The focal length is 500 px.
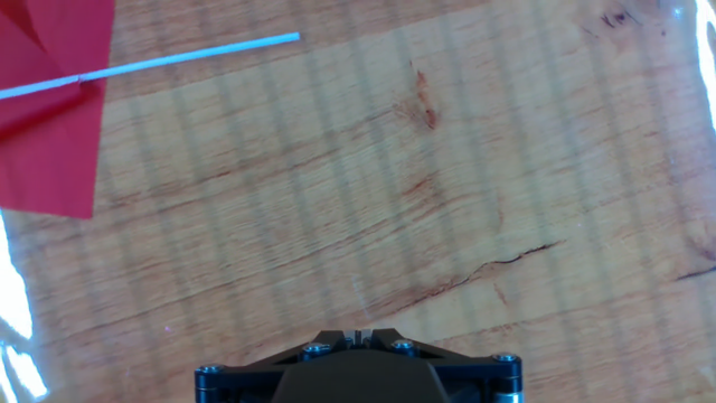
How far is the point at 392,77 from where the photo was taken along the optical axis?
438 millimetres

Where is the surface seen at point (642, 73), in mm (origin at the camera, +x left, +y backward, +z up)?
(-240, -433, 116)

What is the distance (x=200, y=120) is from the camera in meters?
0.44

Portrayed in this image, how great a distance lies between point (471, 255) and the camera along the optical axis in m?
0.44

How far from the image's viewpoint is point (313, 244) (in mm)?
444

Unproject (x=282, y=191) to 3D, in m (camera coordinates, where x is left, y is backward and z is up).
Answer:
(0.070, -0.443, 0.015)

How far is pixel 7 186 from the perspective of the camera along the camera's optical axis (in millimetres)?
447

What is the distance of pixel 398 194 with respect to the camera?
44.1cm

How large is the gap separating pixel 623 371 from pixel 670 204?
150mm

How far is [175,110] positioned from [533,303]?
1.164ft

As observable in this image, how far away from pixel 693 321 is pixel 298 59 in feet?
1.35

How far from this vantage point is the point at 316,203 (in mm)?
443

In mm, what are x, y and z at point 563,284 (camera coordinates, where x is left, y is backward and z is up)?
(-174, -440, -66)

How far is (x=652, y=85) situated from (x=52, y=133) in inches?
20.57

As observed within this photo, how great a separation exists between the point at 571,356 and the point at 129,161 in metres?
0.42

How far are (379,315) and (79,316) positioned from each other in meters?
0.27

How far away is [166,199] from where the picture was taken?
0.45 m

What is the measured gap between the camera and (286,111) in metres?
0.44
